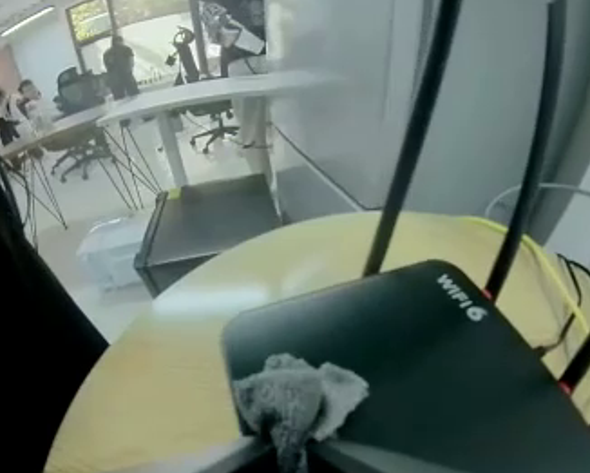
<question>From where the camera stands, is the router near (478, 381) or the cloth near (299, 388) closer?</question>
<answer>The nearer one is the cloth.</answer>
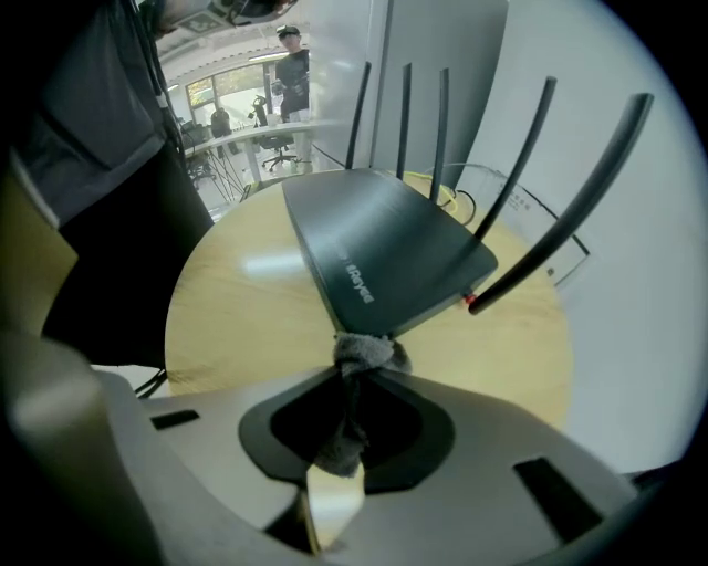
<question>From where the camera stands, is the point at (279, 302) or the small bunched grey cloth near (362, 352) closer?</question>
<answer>The nearer one is the small bunched grey cloth near (362, 352).</answer>
